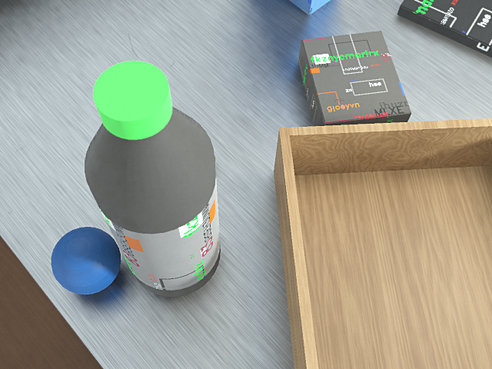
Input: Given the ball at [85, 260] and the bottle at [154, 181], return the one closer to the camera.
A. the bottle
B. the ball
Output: A.
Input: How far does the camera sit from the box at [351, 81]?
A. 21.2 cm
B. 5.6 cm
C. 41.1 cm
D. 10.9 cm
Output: C.
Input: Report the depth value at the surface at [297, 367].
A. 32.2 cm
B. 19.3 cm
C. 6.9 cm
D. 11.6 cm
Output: A.
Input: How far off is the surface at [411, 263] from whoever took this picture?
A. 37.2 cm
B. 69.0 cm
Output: A.
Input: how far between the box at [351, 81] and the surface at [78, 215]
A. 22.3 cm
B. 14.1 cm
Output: A.
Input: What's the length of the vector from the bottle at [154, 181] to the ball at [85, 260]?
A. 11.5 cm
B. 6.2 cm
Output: A.
